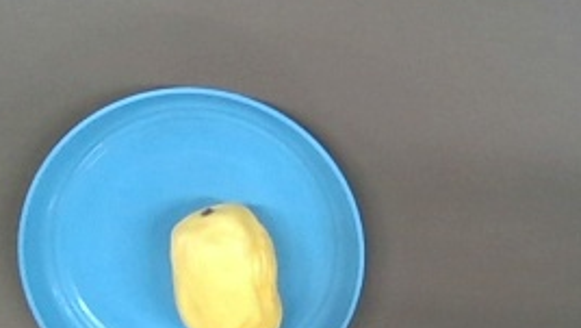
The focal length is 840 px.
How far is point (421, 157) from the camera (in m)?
0.488
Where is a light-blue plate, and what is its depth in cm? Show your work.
Pixel: (159, 155)
Edges: (20, 250), (363, 250)
Size in pixels = 363 - 20 = 343 px
Actual size ≈ 19.8 cm
Depth = focal length × actual size / size in pixels = 840 × 19.8 / 343 = 48.5 cm
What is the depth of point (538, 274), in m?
0.508
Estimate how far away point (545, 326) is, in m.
0.517
